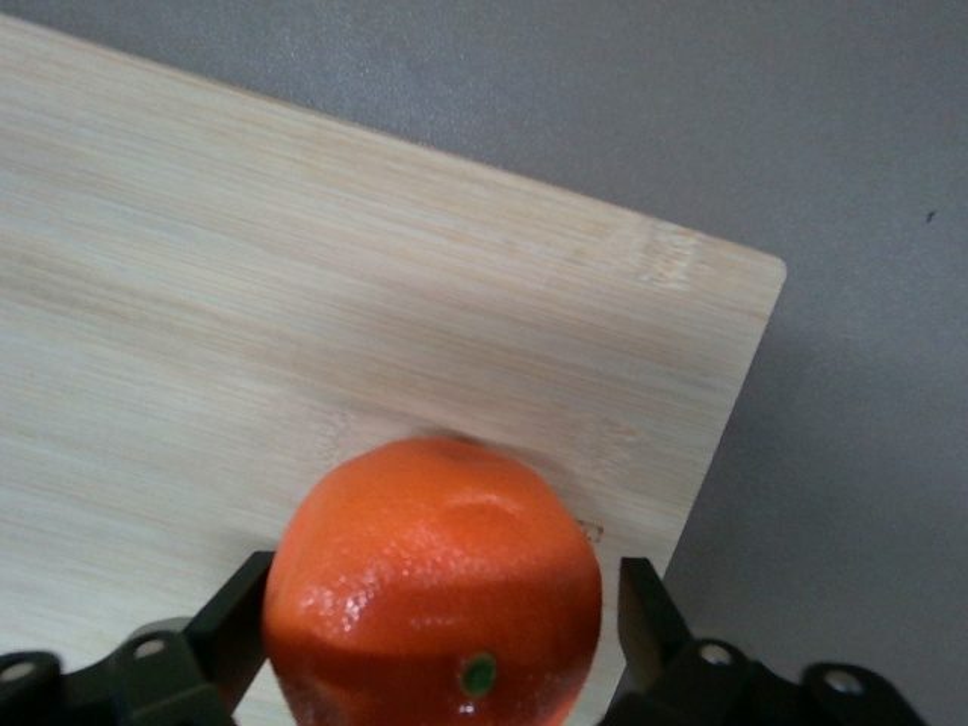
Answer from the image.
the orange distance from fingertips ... 0.055 m
